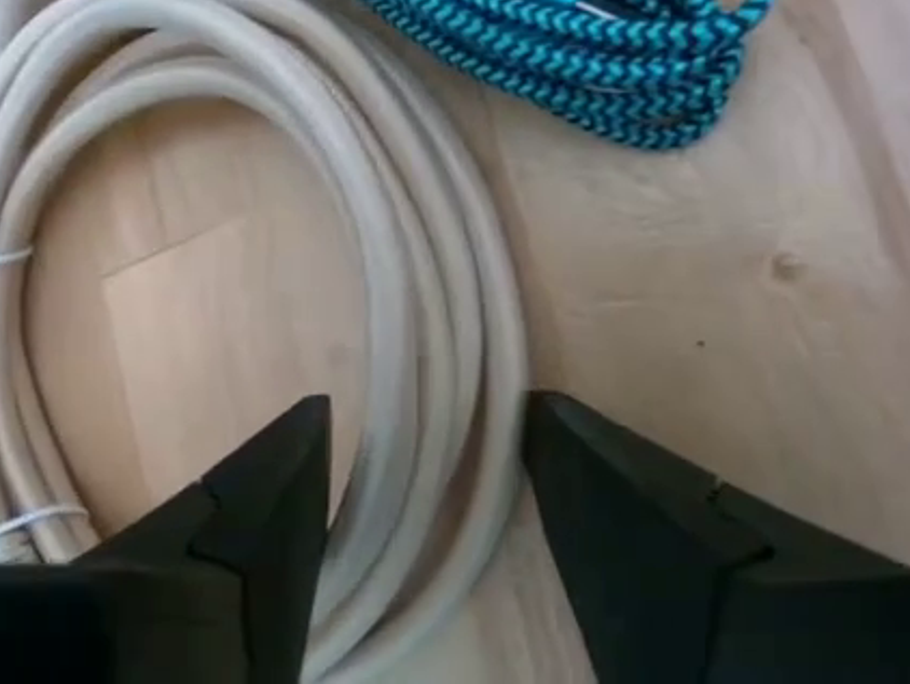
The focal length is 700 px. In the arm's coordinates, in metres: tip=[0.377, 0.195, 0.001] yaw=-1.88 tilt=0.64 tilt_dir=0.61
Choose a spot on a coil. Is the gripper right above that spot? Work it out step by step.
Coil: at (415, 275)
Where the gripper would land: (430, 417)
Error right in the picture ≈ -0.001 m
Error up in the picture ≈ 0.022 m
Picture right, in the arm's axes = (cos(yaw), sin(yaw)) = (cos(-1.88), sin(-1.88)) = (-0.304, -0.953)
Picture up, in the arm's axes = (-sin(yaw), cos(yaw)) = (0.953, -0.304)
Move = error right × picture right + error up × picture up = -0.001 × (-0.304, -0.953) + 0.022 × (0.953, -0.304) = (0.021, -0.006) m
Target = tip + move = (0.377, 0.195) + (0.021, -0.006) = (0.398, 0.189) m
Distance to move = √(0.021² + (-0.006)²) = 0.022 m
Lined up (within 0.02 m)? 0.022 ≥ 0.02, so no
